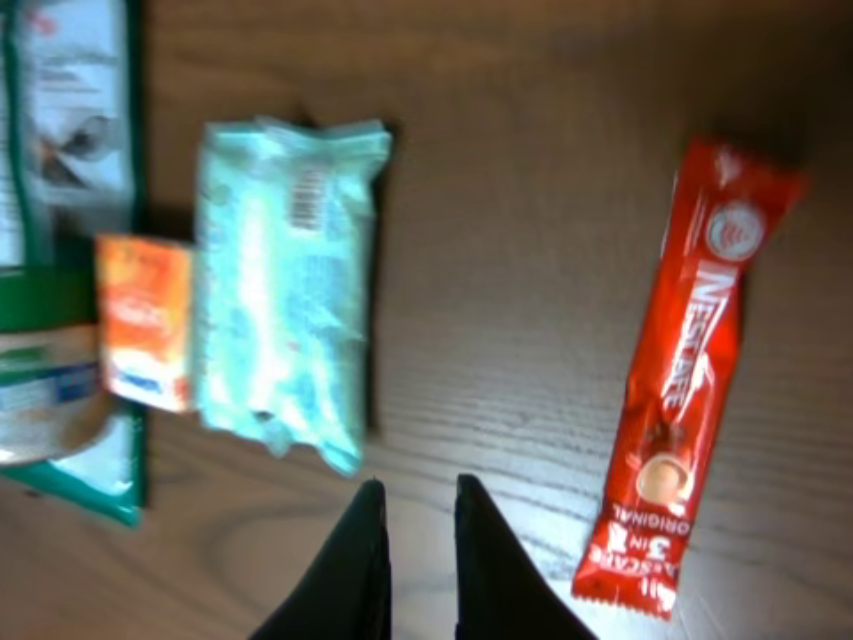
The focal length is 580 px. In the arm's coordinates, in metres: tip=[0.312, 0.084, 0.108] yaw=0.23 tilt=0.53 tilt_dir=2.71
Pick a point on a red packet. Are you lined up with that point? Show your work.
Red packet: at (733, 198)
Going straight down, the gripper lands at: (556, 378)
Gap right in the picture ≈ 0.051 m
Gap up in the picture ≈ 0.060 m
Picture right, in the arm's axes = (cos(yaw), sin(yaw)) = (cos(0.23), sin(0.23)) = (0.974, 0.228)
Picture up, in the arm's axes = (-sin(yaw), cos(yaw)) = (-0.228, 0.974)
Move = gap right × picture right + gap up × picture up = 0.051 × (0.974, 0.228) + 0.060 × (-0.228, 0.974) = (0.036, 0.070) m
New position = tip + move = (0.312, 0.084) + (0.036, 0.070) = (0.348, 0.154) m
Length of the move = √(0.036² + 0.070²) = 0.079 m
Lined up (within 0.02 m)? 0.079 ≥ 0.02, so no
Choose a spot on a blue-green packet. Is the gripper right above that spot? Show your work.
Blue-green packet: at (286, 216)
Going straight down, the gripper lands at: (556, 378)
Gap right in the picture ≈ -0.098 m
Gap up in the picture ≈ 0.058 m
Picture right, in the arm's axes = (cos(yaw), sin(yaw)) = (cos(0.23), sin(0.23)) = (0.974, 0.228)
Picture up, in the arm's axes = (-sin(yaw), cos(yaw)) = (-0.228, 0.974)
Move = gap right × picture right + gap up × picture up = -0.098 × (0.974, 0.228) + 0.058 × (-0.228, 0.974) = (-0.109, 0.034) m
New position = tip + move = (0.312, 0.084) + (-0.109, 0.034) = (0.203, 0.118) m
Length of the move = √((-0.109)² + 0.034²) = 0.114 m
Lined up (within 0.02 m)? 0.114 ≥ 0.02, so no
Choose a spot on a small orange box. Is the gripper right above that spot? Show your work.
Small orange box: at (141, 264)
Going straight down, the gripper lands at: (556, 378)
Gap right in the picture ≈ -0.173 m
Gap up in the picture ≈ 0.039 m
Picture right, in the arm's axes = (cos(yaw), sin(yaw)) = (cos(0.23), sin(0.23)) = (0.974, 0.228)
Picture up, in the arm's axes = (-sin(yaw), cos(yaw)) = (-0.228, 0.974)
Move = gap right × picture right + gap up × picture up = -0.173 × (0.974, 0.228) + 0.039 × (-0.228, 0.974) = (-0.177, -0.001) m
New position = tip + move = (0.312, 0.084) + (-0.177, -0.001) = (0.135, 0.083) m
Length of the move = √((-0.177)² + (-0.001)²) = 0.177 m
Lined up (within 0.02 m)? 0.177 ≥ 0.02, so no
